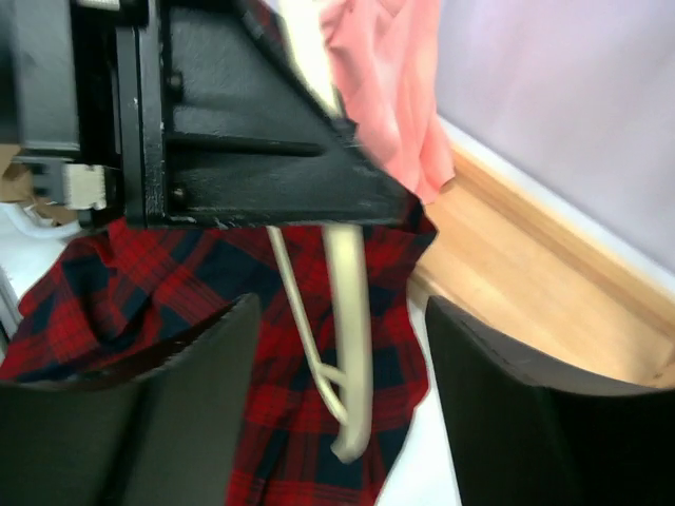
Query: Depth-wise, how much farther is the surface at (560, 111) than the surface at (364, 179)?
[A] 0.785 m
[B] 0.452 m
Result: B
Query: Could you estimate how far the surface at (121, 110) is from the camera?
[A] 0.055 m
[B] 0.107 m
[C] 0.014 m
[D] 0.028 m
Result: B
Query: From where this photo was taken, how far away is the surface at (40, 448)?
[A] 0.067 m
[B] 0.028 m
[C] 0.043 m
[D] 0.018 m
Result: C
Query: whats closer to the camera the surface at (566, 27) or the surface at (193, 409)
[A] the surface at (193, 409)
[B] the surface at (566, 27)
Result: A
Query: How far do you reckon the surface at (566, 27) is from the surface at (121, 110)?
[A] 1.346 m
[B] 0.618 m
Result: B
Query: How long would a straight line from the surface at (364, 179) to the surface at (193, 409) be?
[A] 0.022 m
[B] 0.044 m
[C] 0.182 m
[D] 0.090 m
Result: D
